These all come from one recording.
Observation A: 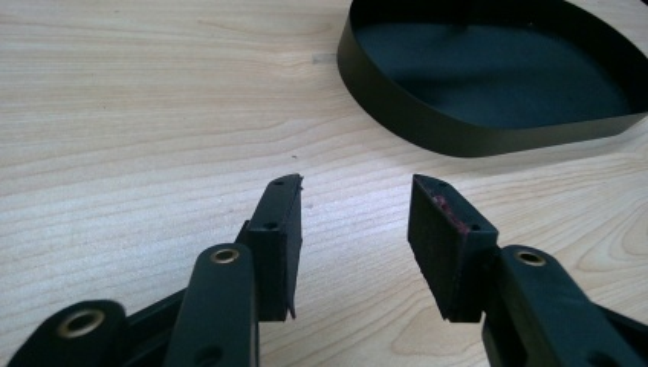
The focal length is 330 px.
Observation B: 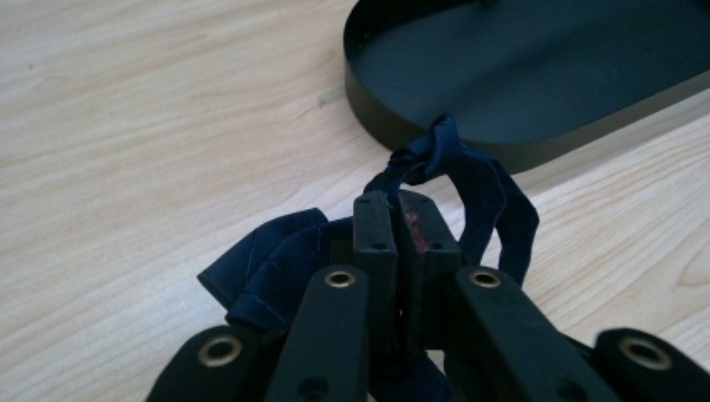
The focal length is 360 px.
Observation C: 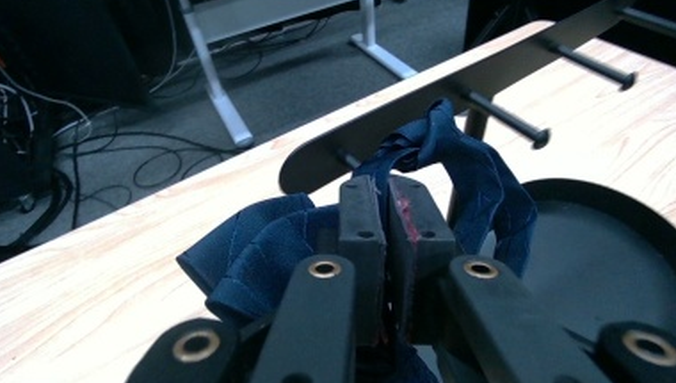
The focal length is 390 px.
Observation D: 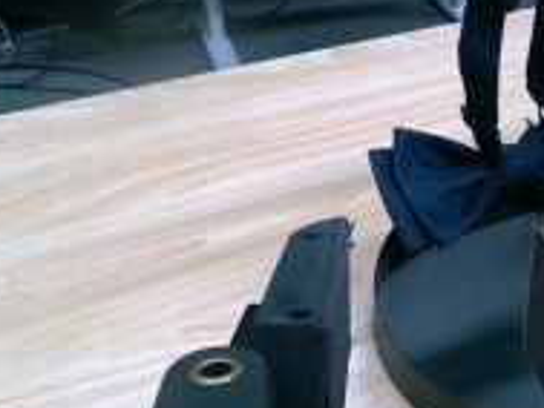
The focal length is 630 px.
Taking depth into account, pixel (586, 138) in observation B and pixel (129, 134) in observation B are 26.0 cm apart.
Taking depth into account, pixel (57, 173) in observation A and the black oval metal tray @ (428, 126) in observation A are 18.9 cm apart.
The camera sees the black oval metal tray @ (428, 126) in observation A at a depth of 19.6 cm.
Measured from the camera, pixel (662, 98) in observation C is 43.1 cm away.
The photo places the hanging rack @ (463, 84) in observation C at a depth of 16.4 cm.
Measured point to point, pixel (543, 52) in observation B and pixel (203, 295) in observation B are 25.6 cm apart.
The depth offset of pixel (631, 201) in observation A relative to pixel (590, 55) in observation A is -10.0 cm.
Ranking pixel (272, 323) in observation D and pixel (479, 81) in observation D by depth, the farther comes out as pixel (479, 81) in observation D.
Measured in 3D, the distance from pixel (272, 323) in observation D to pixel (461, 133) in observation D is 39.1 cm.
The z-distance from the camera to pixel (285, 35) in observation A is 23.8 cm.
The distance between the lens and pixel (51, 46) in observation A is 18.1 cm.
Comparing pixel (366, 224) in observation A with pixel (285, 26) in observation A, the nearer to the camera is pixel (366, 224) in observation A.
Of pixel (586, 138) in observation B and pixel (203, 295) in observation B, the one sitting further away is pixel (586, 138) in observation B.
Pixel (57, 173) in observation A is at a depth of 14.5 cm.
